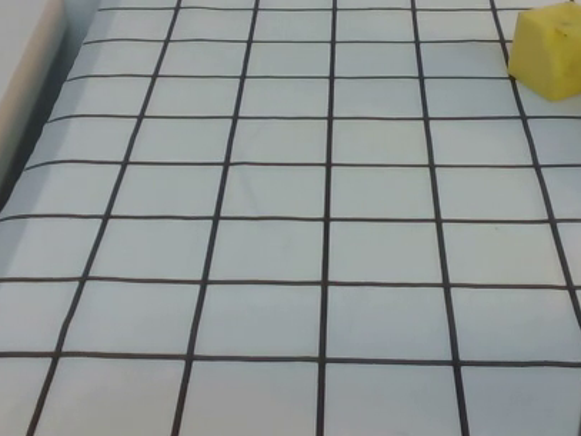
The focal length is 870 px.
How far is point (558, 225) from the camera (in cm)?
43.9
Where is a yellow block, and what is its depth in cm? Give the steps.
Pixel: (561, 50)
Edge pixels: (547, 100), (574, 2)
Size in the image = sqrt((574 - 547)**2 + (100 - 2)**2) = 102 px
Actual size ~ 6.1 cm
Distance from the camera = focal length * actual size / size in the image = 870 * 6.1 / 102 = 52.0 cm
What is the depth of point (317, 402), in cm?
35.7
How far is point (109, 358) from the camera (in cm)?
37.4
